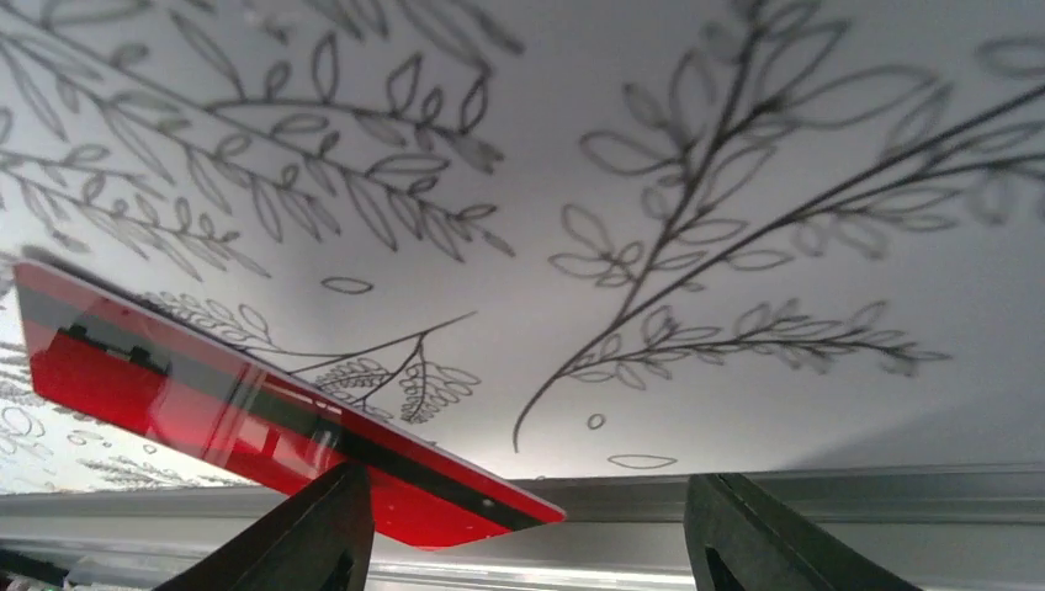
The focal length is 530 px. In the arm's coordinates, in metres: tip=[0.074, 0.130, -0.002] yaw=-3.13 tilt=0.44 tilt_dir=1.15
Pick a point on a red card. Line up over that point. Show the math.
Red card: pixel (128, 368)
Spot straight below the gripper: (535, 488)
Error right in the image ≈ -0.062 m
Error up in the image ≈ 0.029 m
Image right, in the arm's axes = (cos(yaw), sin(yaw)) = (cos(-3.13), sin(-3.13)) = (-1.000, -0.012)
Image up, in the arm's axes = (-sin(yaw), cos(yaw)) = (0.012, -1.000)
Move = error right · image right + error up · image up = -0.062 · (-1.000, -0.012) + 0.029 · (0.012, -1.000) = (0.062, -0.028) m
Target = tip + move = (0.074, 0.130) + (0.062, -0.028) = (0.136, 0.102) m
Length of the move = √(0.062² + (-0.028)²) = 0.068 m
Lined up before the move (within 0.02 m)? 0.068 ≥ 0.02, so no
